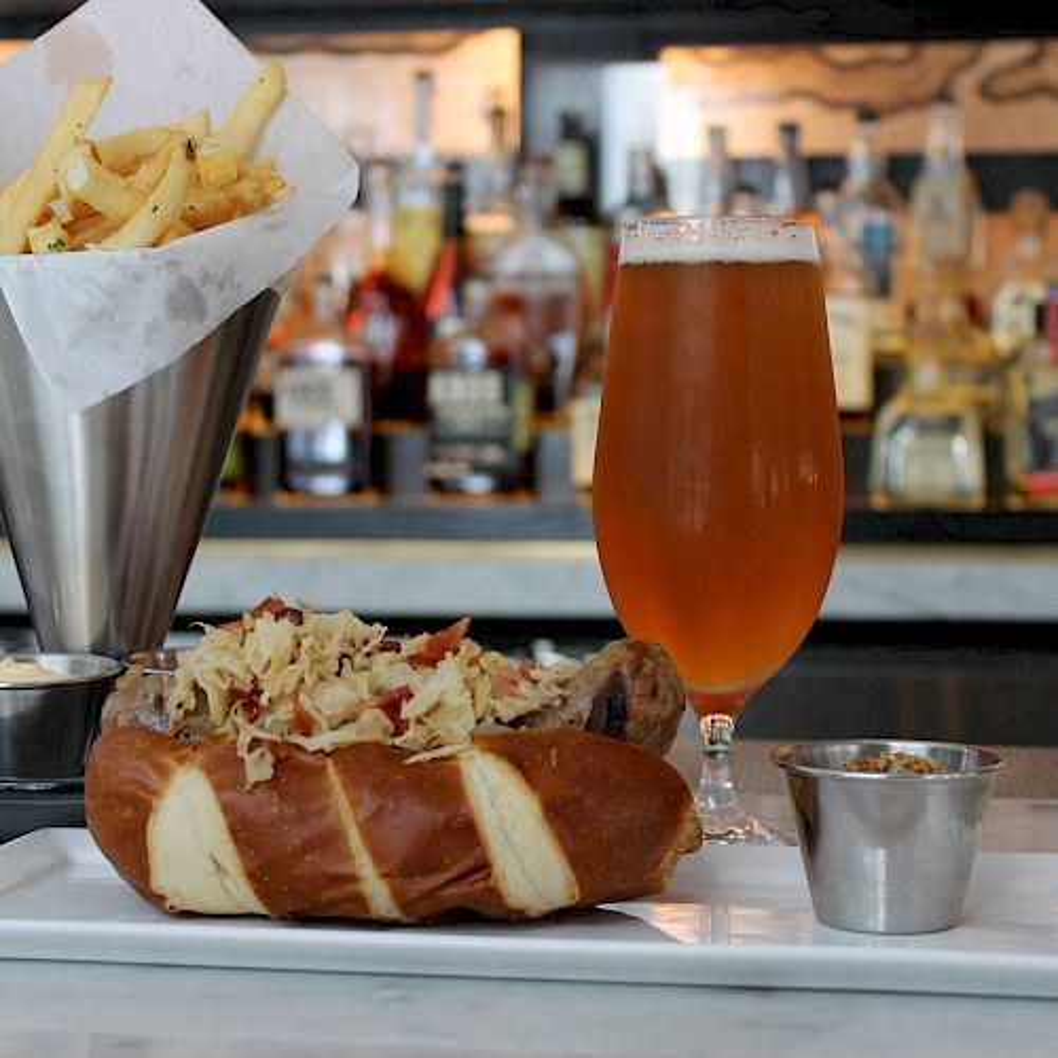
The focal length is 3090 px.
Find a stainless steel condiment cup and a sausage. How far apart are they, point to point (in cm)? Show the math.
Stainless steel condiment cup: at (887, 832), depth ~ 81.3 cm
Sausage: at (623, 697), depth ~ 84.8 cm
Gap across the image ~ 7.6 cm
Depth gap = 84.8 - 81.3 = 3.5 cm
Distance = sqrt(gap across the image**2 + depth gap**2) = sqrt(7.6**2 + 3.5**2) = 8.4 cm
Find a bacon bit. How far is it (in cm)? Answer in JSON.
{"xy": [263, 612], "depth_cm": 87.8}
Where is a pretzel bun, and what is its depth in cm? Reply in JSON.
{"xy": [390, 826], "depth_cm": 80.8}
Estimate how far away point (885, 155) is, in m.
2.38
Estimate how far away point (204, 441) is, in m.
1.11
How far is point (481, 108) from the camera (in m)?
2.42
